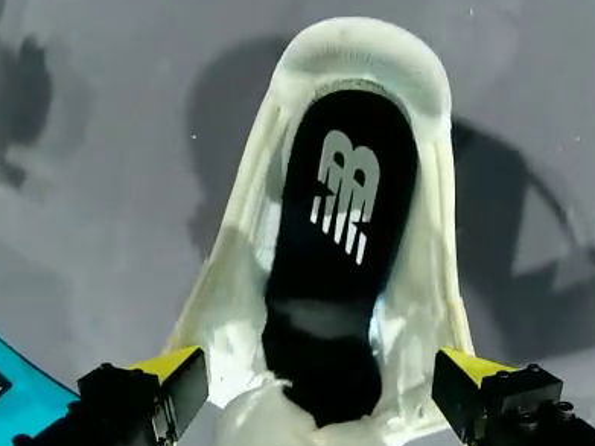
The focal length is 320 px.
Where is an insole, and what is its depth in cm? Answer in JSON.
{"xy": [352, 166], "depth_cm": 14.3}
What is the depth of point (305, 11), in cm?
16.5
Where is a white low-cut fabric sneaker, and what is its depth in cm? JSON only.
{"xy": [321, 308], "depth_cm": 16.0}
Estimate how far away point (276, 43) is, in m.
0.171
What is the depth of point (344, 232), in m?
0.152
